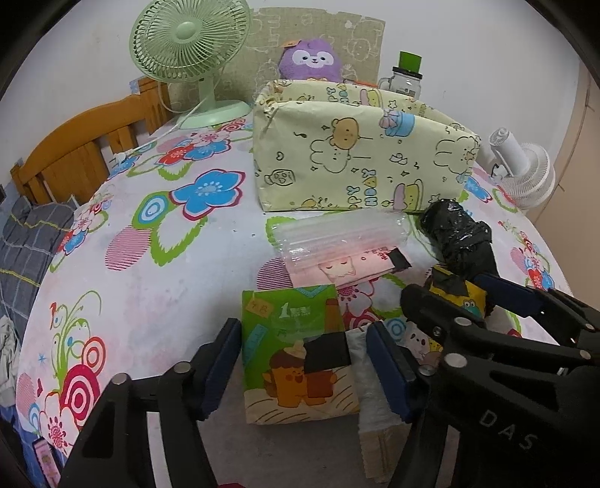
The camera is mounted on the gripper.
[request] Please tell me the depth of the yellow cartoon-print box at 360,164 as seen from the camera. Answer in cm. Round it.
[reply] 16
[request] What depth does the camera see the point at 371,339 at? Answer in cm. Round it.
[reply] 10
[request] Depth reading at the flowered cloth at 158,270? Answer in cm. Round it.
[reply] 16
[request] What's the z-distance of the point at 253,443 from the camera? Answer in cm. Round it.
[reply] 9
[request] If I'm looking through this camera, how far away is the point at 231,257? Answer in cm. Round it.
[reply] 17
